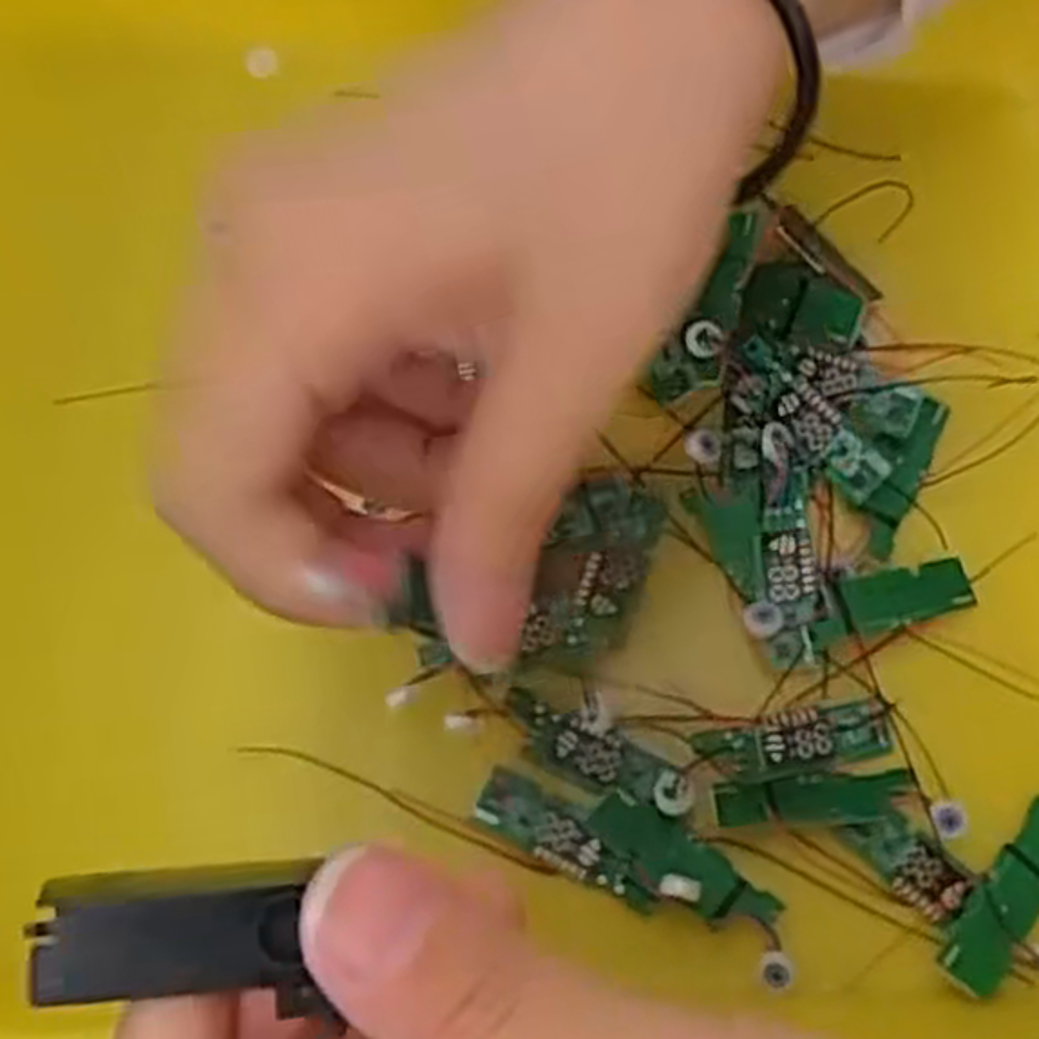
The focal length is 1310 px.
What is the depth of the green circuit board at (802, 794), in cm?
26.7
